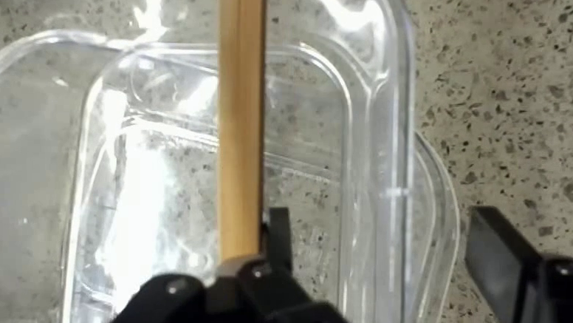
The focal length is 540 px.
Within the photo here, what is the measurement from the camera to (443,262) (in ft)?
0.847

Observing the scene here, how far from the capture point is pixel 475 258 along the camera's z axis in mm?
165

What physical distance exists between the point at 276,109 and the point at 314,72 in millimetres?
27

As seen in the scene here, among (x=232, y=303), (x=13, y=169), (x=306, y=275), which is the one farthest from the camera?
(x=13, y=169)

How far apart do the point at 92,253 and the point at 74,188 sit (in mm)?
36

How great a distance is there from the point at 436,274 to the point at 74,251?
18.1 centimetres

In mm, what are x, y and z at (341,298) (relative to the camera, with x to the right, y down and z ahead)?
(27, 66, 259)

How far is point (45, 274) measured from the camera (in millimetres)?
274

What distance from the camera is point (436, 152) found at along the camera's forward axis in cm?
26.8

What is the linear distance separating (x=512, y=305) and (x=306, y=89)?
16.7 cm

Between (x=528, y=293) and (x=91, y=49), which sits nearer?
(x=528, y=293)

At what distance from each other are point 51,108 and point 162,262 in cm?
10.3

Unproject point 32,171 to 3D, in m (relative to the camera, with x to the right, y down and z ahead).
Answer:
(-0.134, 0.005, 0.285)

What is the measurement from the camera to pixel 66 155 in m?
0.285

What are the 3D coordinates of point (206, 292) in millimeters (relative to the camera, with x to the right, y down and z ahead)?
(-18, 30, 121)

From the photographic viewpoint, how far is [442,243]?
26.0 cm

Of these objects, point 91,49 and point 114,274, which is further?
point 91,49

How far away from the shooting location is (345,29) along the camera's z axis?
0.928 feet

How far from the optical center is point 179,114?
0.284m

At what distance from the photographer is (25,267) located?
0.906 ft

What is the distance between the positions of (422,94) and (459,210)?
60 millimetres

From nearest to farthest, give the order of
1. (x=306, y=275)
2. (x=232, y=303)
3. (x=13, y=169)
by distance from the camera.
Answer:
(x=232, y=303), (x=306, y=275), (x=13, y=169)
